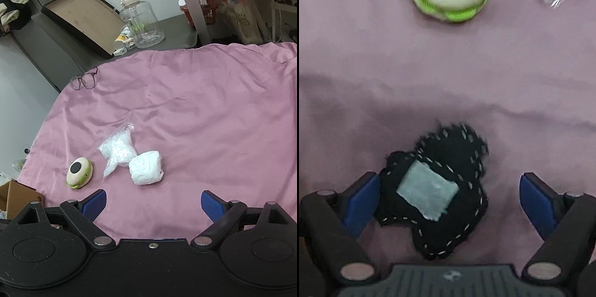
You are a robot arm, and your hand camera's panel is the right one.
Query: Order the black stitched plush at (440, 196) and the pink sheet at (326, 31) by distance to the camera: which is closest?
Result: black stitched plush
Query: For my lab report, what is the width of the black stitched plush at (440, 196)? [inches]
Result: 2.2
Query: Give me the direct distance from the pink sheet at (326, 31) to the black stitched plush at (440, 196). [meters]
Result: 0.115
